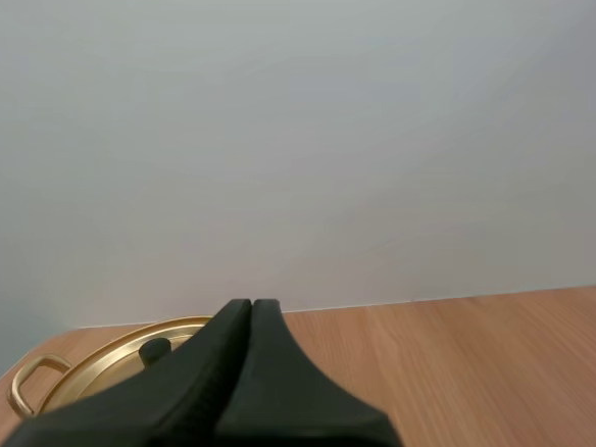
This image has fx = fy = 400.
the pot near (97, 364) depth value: 32 centimetres.
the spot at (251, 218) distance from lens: 47 centimetres.
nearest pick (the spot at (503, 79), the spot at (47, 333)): The spot at (503, 79).
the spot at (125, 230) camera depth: 48 centimetres.
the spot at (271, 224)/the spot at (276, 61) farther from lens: The spot at (271, 224).
